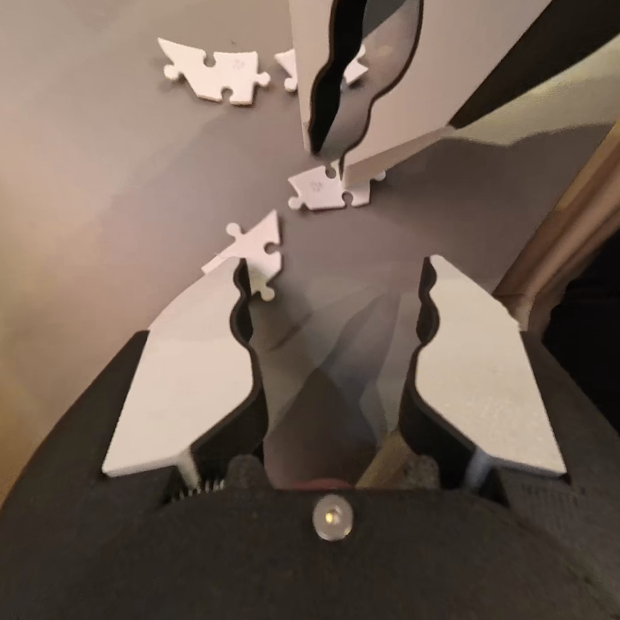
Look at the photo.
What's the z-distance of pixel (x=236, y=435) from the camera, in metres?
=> About 0.072 m
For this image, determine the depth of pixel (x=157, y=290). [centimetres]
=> About 14.6 cm
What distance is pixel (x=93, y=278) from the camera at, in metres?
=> About 0.145 m
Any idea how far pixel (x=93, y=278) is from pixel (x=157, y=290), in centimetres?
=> About 2.5 cm
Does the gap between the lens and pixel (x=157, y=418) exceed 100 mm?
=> No
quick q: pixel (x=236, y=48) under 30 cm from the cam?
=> Yes
